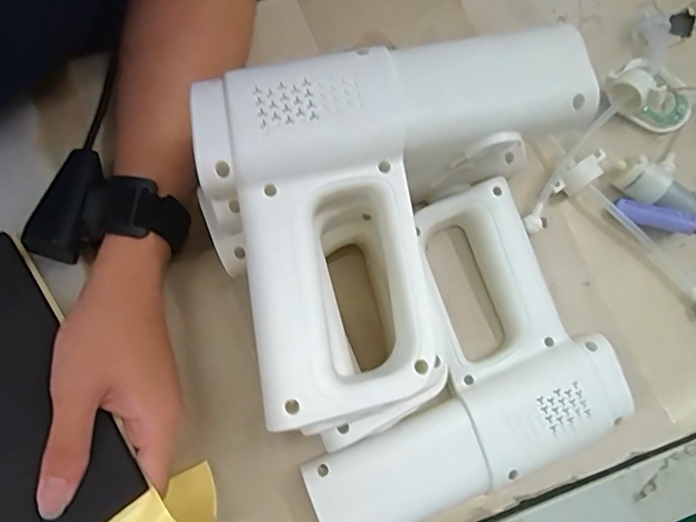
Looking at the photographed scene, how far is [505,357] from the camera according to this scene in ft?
1.11

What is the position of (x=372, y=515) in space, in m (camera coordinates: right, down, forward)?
(0.014, 0.150, 0.308)

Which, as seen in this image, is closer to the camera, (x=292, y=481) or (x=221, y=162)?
(x=221, y=162)

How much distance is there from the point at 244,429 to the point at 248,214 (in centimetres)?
15.4

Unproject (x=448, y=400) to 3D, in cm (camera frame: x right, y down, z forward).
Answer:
(6.2, 8.6, 32.5)

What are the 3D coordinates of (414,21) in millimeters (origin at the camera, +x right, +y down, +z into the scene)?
(51, -183, 407)

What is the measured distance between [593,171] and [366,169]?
0.19m

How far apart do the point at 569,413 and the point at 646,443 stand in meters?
0.06

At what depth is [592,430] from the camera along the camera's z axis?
0.32m

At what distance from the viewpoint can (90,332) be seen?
0.29 metres

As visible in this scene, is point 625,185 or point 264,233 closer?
point 264,233

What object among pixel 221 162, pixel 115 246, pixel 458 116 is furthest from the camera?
pixel 115 246

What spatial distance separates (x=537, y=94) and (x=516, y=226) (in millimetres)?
100

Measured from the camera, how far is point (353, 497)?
1.010 feet

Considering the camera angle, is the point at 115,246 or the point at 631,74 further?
the point at 631,74

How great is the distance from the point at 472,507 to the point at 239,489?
0.14 m

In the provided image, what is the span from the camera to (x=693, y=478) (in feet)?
1.09

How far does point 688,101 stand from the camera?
0.39 metres

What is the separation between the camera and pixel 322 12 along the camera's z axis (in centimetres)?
40.5

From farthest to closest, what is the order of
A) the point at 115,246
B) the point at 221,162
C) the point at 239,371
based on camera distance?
1. the point at 239,371
2. the point at 115,246
3. the point at 221,162

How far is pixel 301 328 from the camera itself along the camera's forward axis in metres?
0.25

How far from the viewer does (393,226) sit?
0.26 m

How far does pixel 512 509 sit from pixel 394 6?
368mm
